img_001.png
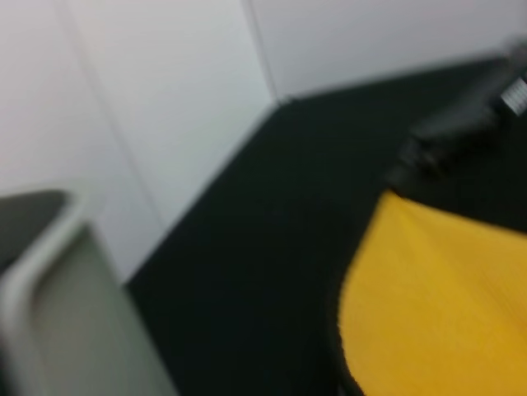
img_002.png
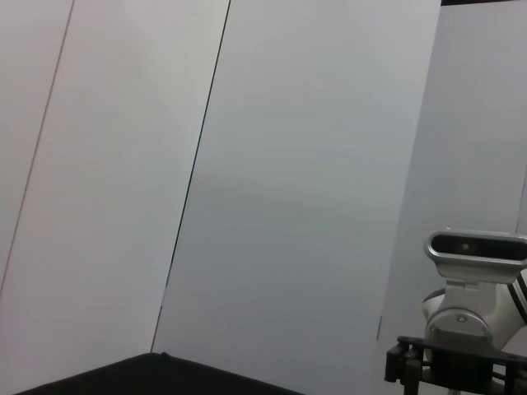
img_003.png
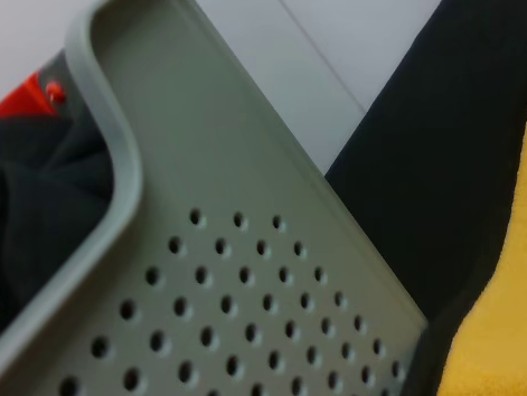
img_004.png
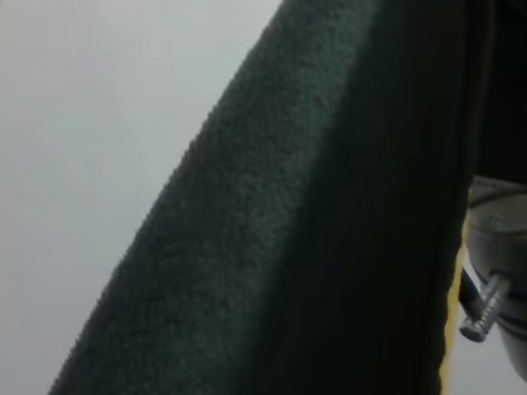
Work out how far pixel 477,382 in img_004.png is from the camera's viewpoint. Maybe 83.9cm.
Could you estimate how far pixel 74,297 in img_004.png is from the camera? Looks like 72.9cm.
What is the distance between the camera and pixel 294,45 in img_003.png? The depth is 54.3cm.
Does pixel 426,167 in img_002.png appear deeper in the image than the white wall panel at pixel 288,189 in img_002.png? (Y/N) Y
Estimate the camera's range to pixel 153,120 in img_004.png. Looks like 81.5cm.
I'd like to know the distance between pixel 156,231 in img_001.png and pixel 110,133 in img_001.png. ~12.4cm
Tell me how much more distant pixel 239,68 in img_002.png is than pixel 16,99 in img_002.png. It's 43.1cm farther away.
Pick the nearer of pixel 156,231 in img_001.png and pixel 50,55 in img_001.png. pixel 50,55 in img_001.png
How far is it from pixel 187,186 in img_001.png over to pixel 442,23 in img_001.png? It's about 45.9cm.
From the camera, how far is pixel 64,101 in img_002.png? Roughly 63.3cm.
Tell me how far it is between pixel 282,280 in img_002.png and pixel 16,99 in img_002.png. Somewhere around 53.2cm.
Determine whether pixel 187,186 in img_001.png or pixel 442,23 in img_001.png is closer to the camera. It looks like pixel 187,186 in img_001.png is nearer.
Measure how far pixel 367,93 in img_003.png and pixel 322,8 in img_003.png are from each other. About 8.0cm.
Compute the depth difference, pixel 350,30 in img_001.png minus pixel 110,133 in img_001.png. 25.6cm behind.
